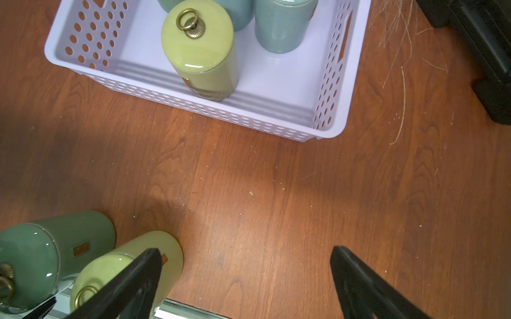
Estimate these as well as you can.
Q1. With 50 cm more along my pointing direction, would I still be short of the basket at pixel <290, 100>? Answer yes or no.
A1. No.

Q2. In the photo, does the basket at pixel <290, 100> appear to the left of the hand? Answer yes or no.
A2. No.

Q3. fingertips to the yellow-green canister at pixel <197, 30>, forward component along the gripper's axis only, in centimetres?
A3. ~15.0 cm.

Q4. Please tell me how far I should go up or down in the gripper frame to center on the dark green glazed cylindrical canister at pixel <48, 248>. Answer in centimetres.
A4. 6.5 cm down.

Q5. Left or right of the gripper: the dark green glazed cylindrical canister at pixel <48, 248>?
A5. Left.

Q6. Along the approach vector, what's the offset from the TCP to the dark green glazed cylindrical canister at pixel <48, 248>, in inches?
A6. ~2.1 in.

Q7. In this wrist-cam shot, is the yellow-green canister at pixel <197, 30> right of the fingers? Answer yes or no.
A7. No.

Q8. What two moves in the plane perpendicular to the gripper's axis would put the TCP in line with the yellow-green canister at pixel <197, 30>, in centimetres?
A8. 5.1 cm left; 11.4 cm up.

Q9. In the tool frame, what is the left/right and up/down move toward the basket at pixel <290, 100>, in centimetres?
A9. 6.2 cm right; 3.9 cm up.

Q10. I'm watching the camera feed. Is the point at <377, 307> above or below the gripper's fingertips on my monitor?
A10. Below.

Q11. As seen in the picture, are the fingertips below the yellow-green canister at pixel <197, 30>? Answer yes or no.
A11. Yes.

